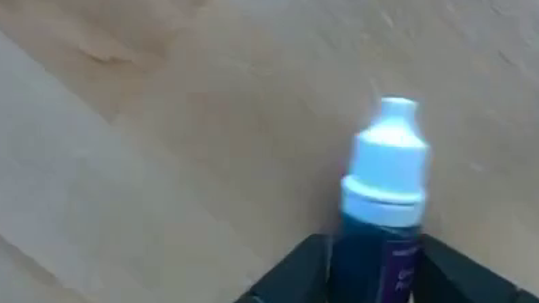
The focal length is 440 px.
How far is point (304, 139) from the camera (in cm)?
10.3
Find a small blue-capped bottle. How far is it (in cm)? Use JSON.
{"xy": [375, 247], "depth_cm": 9.1}
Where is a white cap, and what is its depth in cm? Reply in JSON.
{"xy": [384, 182], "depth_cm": 8.9}
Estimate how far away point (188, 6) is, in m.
0.096
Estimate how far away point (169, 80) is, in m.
0.100
